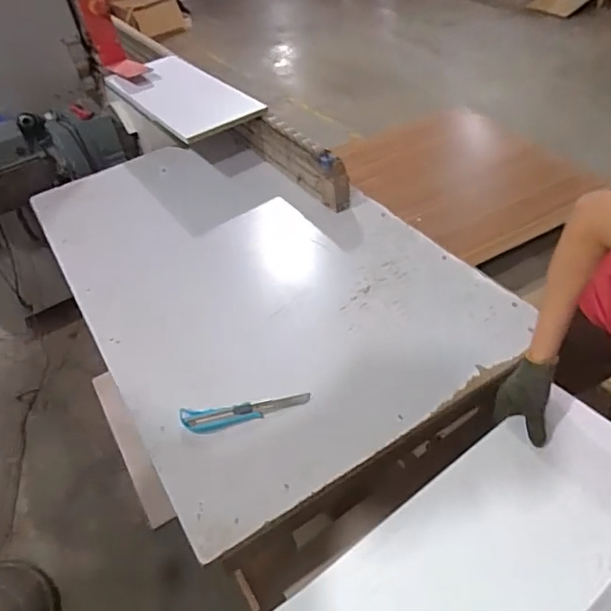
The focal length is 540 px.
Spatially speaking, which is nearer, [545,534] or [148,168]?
[545,534]

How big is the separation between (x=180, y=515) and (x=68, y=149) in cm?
120.5

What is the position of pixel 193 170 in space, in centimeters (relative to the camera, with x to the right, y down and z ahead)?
(-30.4, -36.5, 147.5)

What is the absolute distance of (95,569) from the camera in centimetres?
152.6

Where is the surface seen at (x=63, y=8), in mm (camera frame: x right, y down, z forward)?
(-684, -839, 1538)

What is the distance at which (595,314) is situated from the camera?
916 mm

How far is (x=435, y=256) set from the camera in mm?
1131

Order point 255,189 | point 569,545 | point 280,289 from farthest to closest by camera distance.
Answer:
point 255,189, point 280,289, point 569,545

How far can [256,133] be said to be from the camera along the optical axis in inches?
55.89

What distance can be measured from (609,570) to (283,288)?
2.283ft

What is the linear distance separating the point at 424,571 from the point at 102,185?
3.982 feet

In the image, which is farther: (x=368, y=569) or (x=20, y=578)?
(x=20, y=578)

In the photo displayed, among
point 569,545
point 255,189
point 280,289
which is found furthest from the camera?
point 255,189

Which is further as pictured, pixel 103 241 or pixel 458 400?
pixel 103 241

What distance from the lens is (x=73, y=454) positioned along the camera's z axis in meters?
1.782

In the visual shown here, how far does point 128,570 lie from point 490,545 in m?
1.161

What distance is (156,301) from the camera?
1.120 m

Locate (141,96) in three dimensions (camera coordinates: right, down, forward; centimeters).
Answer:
(-47.8, -60.6, 158.2)

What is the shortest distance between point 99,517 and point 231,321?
92.8 centimetres

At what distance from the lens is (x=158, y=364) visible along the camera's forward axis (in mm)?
1016

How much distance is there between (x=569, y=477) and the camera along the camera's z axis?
787 mm

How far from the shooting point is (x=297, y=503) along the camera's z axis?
0.769 m

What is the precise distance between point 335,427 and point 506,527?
27.5 centimetres
